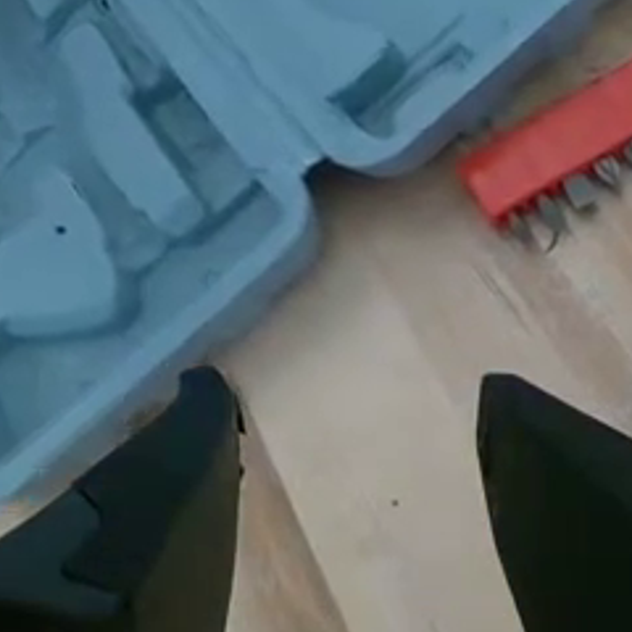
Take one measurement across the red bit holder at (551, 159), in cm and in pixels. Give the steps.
Real size ≈ 2.2 cm
Edge pixels: (551, 104), (599, 185)
Size in the image = √((599 - 551)² + (185 - 104)²) = 94 px
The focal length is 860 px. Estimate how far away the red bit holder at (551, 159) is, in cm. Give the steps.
Depth = focal length × real size / size in the image = 860 × 2.2 / 94 = 20.1 cm
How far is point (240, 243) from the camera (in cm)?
22.5
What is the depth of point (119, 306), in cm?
22.9
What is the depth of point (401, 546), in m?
0.194
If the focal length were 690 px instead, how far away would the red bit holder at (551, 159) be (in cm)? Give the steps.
Depth = focal length × real size / size in the image = 690 × 2.2 / 94 = 16.1 cm
